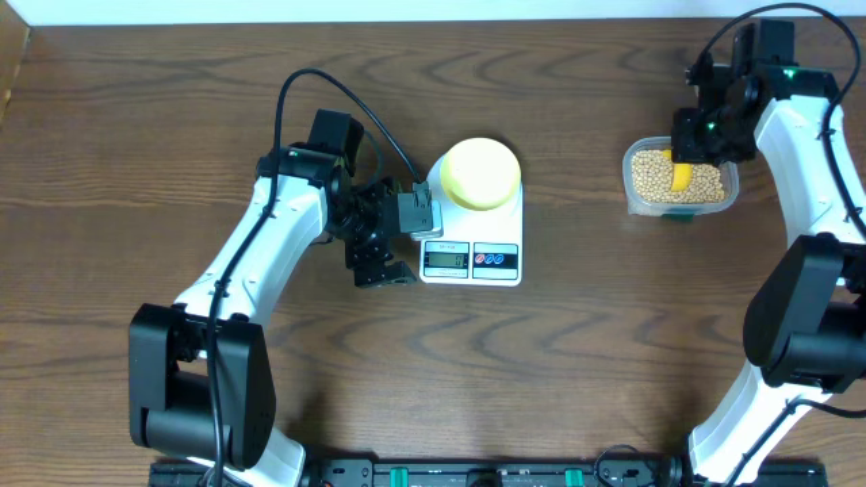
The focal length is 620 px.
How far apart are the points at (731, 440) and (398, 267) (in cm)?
40.1
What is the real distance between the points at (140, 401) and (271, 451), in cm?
17.9
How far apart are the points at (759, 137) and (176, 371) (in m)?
0.575
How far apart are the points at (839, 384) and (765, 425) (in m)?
0.087
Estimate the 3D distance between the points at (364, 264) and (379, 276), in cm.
2.4
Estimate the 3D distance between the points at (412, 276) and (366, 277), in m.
0.062
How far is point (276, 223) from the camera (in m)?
0.536
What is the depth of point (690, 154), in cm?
77.6
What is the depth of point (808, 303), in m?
0.476
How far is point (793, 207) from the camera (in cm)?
53.5
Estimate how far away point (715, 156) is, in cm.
77.7
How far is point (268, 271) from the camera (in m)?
0.502
